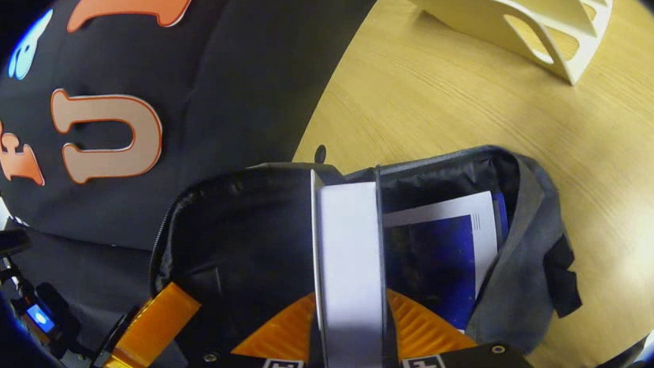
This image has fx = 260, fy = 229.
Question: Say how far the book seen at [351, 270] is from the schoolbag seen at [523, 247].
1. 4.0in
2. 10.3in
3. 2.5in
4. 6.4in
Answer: 4

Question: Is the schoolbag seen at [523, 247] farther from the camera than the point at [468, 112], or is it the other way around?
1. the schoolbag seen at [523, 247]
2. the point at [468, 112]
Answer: 2

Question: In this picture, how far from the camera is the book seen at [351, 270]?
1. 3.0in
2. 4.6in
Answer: 2

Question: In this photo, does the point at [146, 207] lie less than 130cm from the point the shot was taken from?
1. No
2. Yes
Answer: 2

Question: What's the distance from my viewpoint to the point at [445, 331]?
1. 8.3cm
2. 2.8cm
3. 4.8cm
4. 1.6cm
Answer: 1

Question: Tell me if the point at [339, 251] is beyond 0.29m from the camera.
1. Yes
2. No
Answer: 2

